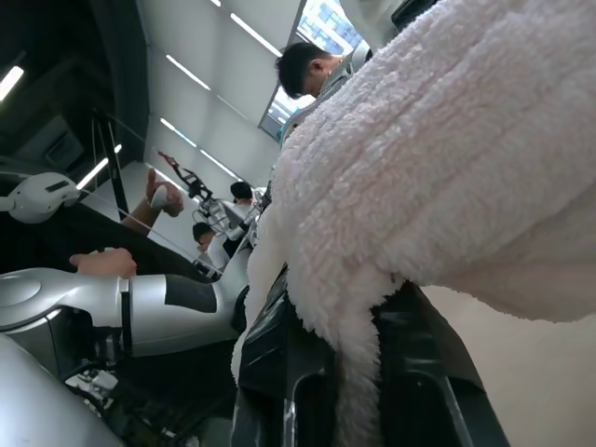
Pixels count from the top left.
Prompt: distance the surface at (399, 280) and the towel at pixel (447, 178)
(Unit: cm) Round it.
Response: 2 centimeters

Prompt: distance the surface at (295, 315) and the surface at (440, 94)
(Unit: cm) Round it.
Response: 4 centimeters

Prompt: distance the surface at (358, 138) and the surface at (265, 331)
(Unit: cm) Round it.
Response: 4 centimeters

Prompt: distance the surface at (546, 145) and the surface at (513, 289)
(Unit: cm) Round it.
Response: 3 centimeters

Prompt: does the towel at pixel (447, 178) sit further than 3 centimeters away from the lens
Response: yes

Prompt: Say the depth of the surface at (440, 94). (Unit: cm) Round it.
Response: 6 centimeters

